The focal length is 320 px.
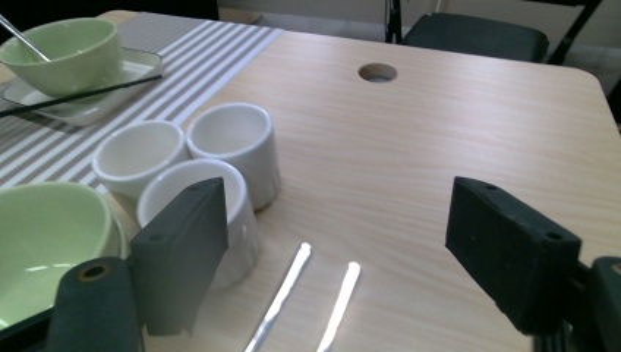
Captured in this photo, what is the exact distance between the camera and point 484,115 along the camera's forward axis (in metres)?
0.34

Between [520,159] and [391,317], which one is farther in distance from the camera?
[520,159]

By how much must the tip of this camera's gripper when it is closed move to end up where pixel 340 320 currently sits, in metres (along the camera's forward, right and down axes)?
(0.092, 0.011, 0.087)

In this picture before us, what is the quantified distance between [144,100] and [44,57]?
0.427 ft

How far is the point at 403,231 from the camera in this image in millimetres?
246

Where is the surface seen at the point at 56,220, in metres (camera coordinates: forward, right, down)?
(0.200, -0.160, 0.029)

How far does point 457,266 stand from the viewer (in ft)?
0.74

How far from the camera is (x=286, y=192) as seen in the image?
279 mm

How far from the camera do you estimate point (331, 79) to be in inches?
15.74

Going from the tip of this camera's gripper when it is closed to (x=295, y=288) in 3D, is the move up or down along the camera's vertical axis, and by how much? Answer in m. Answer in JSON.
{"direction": "down", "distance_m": 0.072}

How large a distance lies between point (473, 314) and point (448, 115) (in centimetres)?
21.1

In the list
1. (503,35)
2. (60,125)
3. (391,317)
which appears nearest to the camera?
(391,317)

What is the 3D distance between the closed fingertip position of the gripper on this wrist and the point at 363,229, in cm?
14.6

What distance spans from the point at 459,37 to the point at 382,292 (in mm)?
968

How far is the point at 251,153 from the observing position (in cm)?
21.6

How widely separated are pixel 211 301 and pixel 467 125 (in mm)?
290

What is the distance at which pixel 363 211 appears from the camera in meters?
0.26

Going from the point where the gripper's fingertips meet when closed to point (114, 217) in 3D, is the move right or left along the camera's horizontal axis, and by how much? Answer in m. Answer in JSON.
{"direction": "left", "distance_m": 0.115}

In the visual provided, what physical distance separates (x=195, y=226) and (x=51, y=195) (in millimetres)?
186

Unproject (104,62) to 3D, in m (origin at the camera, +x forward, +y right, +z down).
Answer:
(0.361, -0.234, -0.129)

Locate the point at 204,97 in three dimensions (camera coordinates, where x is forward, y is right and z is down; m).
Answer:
(0.385, -0.128, -0.094)

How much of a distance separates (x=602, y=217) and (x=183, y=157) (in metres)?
0.32

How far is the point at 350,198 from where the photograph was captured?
0.27 meters

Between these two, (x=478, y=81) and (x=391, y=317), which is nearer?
(x=391, y=317)

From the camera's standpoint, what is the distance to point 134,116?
366mm

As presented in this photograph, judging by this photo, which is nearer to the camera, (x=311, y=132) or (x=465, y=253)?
(x=465, y=253)

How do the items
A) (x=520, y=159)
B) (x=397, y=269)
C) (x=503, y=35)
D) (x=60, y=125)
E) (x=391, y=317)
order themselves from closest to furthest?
(x=391, y=317) < (x=397, y=269) < (x=520, y=159) < (x=60, y=125) < (x=503, y=35)
